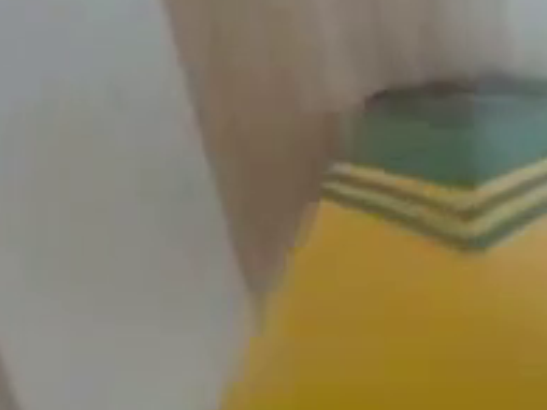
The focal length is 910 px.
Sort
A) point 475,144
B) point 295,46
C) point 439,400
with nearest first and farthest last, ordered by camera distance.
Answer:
1. point 439,400
2. point 475,144
3. point 295,46

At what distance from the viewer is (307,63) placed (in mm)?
125

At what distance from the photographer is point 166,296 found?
0.136 m

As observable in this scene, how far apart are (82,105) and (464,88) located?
5.2 centimetres

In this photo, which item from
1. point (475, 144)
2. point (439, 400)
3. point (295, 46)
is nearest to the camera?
point (439, 400)

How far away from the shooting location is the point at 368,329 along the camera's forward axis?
2.52 inches

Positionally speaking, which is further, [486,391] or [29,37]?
[29,37]

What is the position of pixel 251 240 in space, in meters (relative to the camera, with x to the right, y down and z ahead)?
(-0.003, 0.005, 0.133)

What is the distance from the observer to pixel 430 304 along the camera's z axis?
0.218 feet

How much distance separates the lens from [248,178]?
0.130 meters

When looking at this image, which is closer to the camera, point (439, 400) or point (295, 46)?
point (439, 400)

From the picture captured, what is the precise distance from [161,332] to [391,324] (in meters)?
0.078

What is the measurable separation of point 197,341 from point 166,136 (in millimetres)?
31

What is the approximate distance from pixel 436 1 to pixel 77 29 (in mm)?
47

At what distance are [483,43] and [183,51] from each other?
4.0cm

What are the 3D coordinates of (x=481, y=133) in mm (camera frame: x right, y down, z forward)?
(24, -8, 103)

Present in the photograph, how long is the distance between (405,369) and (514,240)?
0.020 m

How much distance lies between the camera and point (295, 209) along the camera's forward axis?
0.131m

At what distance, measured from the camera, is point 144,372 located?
0.140 m

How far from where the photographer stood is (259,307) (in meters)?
0.136

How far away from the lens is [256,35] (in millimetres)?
125

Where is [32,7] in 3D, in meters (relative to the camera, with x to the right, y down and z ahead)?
(-0.030, -0.025, 0.125)

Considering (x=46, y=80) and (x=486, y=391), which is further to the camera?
(x=46, y=80)
